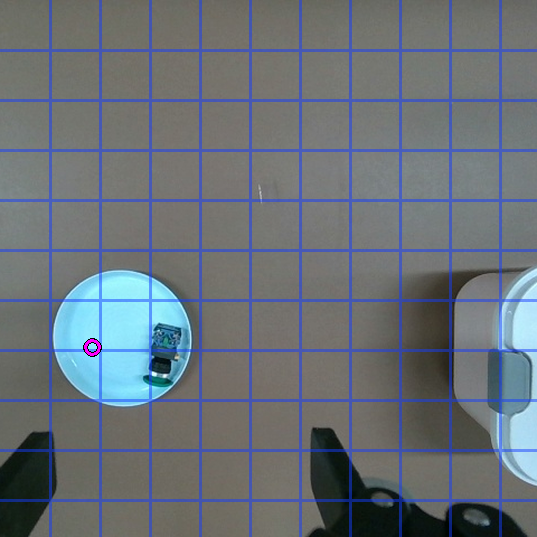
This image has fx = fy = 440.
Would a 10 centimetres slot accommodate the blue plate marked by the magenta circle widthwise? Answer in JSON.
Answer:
{"estimate": false}
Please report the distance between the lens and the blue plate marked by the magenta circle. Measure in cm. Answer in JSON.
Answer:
{"estimate_cm": 59.0}
